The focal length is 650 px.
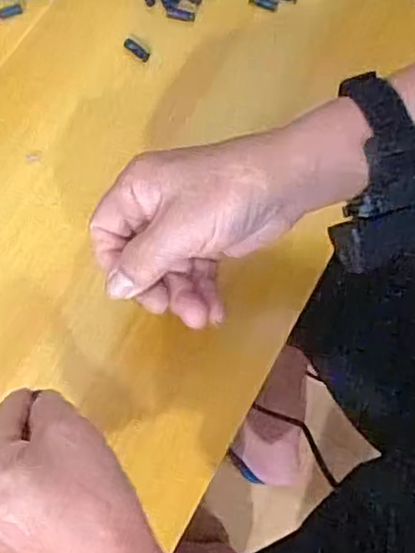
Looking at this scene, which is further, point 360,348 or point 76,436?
point 360,348

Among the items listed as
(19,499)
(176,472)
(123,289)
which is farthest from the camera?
(176,472)

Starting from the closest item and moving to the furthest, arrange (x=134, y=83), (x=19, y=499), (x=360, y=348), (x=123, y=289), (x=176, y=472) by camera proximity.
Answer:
(x=19, y=499) → (x=123, y=289) → (x=176, y=472) → (x=360, y=348) → (x=134, y=83)

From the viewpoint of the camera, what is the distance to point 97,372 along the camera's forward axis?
419 millimetres

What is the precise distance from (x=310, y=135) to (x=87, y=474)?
0.672ft

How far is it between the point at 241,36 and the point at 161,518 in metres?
0.364

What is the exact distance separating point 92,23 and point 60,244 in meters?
0.187

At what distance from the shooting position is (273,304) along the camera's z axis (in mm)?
436

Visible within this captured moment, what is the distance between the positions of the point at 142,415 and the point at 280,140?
0.629 feet

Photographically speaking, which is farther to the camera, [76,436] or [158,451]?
[158,451]

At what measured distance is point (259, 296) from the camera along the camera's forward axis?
43.7 cm

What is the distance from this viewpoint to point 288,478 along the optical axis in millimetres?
847

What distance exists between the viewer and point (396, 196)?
370 millimetres

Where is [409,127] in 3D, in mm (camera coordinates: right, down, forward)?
(103, -77, 346)

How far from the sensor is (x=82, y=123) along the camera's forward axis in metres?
0.484

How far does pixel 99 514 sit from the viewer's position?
275 millimetres

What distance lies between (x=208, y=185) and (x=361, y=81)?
10.3 centimetres

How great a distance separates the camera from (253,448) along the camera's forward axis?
31.44 inches

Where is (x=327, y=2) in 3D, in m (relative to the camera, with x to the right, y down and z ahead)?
(0.095, -0.220, 0.534)

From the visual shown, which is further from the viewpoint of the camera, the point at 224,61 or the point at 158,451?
the point at 224,61

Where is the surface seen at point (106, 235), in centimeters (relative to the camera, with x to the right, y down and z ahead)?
(-5.8, -2.4, 37.0)

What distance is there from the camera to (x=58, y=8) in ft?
1.683

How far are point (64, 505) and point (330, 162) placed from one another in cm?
21.3
